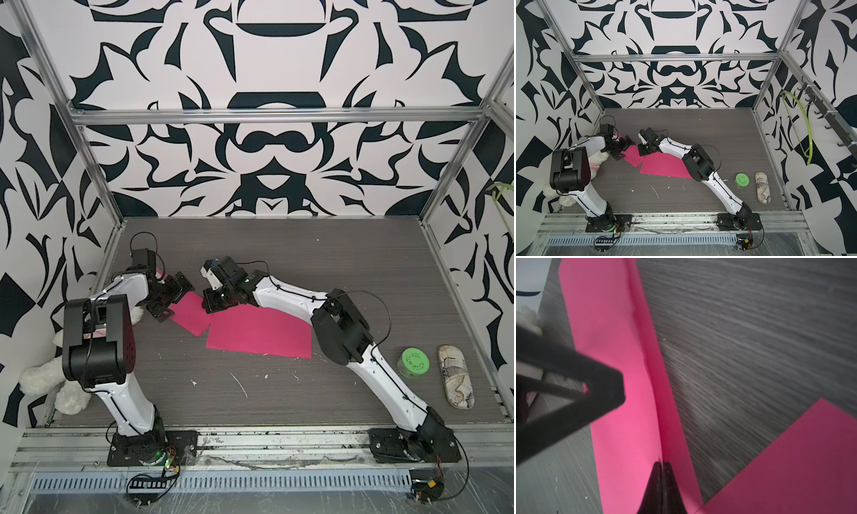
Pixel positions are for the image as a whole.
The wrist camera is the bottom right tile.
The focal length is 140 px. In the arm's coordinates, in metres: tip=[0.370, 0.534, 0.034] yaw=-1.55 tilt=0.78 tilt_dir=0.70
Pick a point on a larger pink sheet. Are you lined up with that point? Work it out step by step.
Larger pink sheet: pixel (800, 468)
Spot straight below the gripper: (671, 466)
Offset right in the image ≈ 0.068 m
Offset up in the image ≈ 0.013 m
Image right, in the arm's axes = (cos(yaw), sin(yaw)) = (cos(-1.55), sin(-1.55)) = (0.021, -1.000)
Image up, in the arm's axes = (-sin(yaw), cos(yaw)) = (1.000, 0.021)
Move = offset right × image right + offset up × image up = 0.068 × (0.021, -1.000) + 0.013 × (1.000, 0.021) = (0.014, -0.068) m
Target = tip + move = (0.370, 0.534) + (0.014, -0.068) = (0.384, 0.466) m
Distance to move = √(0.014² + (-0.068)²) = 0.069 m
Lined up (within 0.02 m)? 0.069 ≥ 0.02, so no
